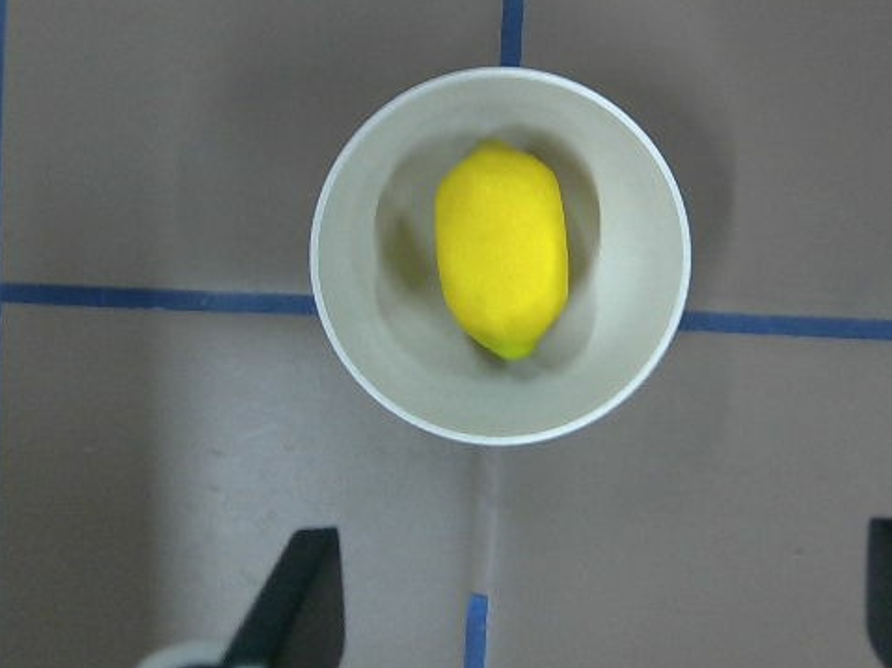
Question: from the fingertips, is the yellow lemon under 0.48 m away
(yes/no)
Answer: yes

